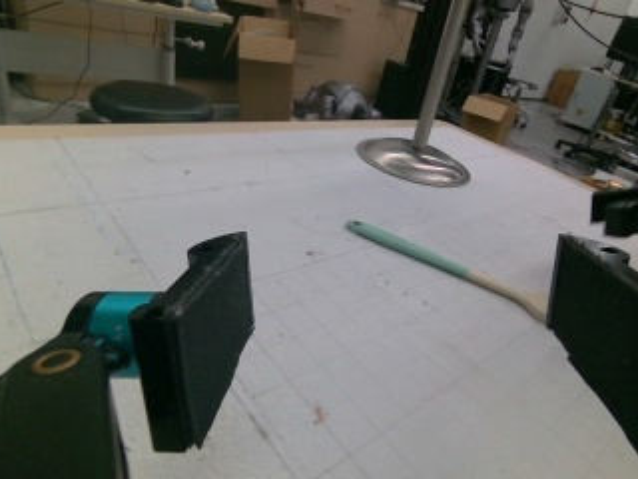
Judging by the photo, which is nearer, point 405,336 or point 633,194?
point 405,336

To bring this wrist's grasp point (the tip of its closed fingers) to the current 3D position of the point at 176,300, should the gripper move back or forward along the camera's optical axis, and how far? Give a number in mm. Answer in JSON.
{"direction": "back", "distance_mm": 39}

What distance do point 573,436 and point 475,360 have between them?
0.202 ft

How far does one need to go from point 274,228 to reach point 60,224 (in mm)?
141

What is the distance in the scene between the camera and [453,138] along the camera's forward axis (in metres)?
0.69

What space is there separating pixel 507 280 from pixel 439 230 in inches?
3.12

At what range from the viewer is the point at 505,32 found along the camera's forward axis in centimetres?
341.7

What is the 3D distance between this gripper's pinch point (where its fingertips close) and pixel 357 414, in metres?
0.12

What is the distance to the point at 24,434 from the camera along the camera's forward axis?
5.2cm

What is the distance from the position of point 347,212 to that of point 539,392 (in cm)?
21.3

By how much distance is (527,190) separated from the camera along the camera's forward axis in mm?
538

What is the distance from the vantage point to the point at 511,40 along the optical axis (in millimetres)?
3347

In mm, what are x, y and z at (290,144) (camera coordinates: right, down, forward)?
(-33, -112, 515)

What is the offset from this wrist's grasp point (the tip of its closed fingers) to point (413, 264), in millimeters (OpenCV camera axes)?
(53, 12, 218)

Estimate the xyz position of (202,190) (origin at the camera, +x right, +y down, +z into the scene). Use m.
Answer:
(-0.097, -0.041, 0.376)

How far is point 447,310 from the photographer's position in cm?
28.7

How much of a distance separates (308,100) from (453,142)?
7.095 ft

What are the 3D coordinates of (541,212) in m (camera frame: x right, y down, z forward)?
(0.256, -0.031, 0.476)

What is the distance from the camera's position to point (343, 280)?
11.71 inches

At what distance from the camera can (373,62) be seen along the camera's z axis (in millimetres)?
3168

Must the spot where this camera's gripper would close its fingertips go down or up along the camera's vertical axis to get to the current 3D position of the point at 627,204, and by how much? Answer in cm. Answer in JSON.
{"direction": "up", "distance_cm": 3.2}

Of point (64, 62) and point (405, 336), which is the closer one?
point (405, 336)

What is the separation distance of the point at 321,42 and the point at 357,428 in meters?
2.98

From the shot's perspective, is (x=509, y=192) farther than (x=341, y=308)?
Yes

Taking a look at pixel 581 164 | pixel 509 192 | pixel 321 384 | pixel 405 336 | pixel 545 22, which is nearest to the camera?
pixel 321 384

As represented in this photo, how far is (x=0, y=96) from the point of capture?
1.65 meters

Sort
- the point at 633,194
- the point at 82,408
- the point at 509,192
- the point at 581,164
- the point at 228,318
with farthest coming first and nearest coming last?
the point at 581,164
the point at 509,192
the point at 633,194
the point at 228,318
the point at 82,408
